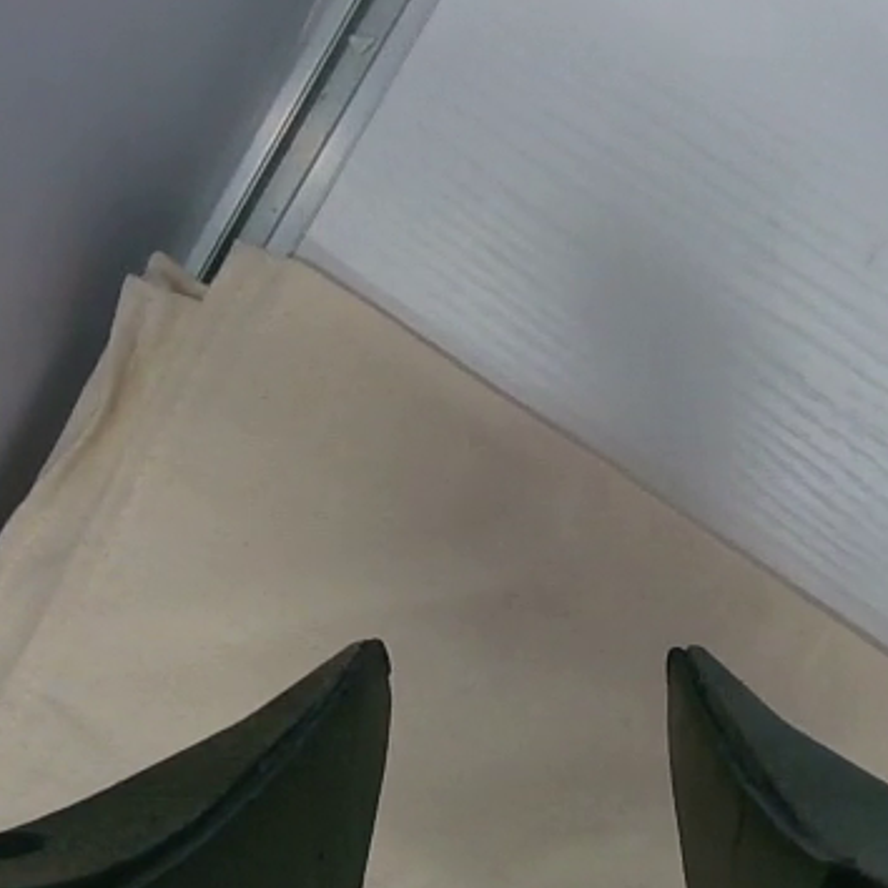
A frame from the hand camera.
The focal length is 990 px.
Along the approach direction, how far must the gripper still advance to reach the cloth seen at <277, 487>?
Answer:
51 mm.
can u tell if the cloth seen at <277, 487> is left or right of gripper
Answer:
Left.
